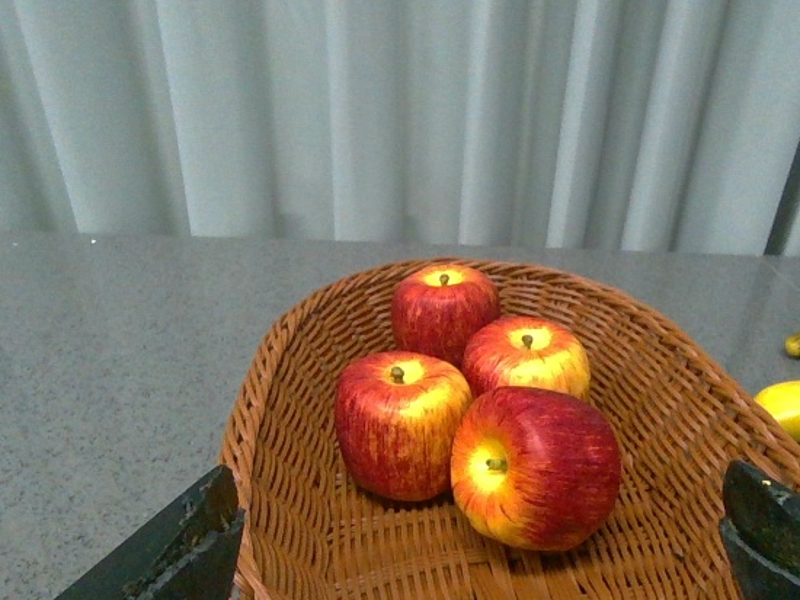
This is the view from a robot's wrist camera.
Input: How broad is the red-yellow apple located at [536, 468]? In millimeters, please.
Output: 69 mm
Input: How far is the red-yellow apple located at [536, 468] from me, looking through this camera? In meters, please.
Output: 0.220 m
